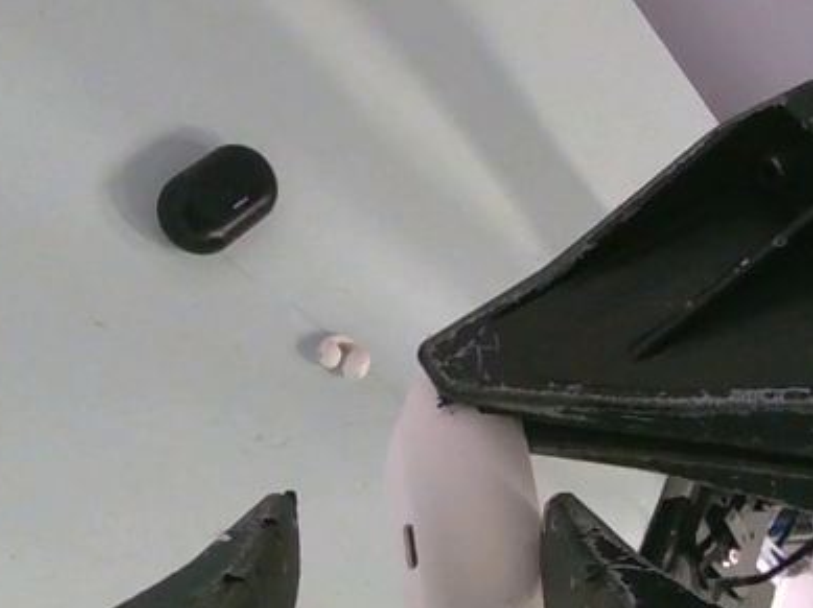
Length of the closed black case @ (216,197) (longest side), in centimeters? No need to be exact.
about 6 cm
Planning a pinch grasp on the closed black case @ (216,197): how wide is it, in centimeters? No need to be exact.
about 4 cm
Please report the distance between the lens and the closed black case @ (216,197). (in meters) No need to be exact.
about 0.42 m
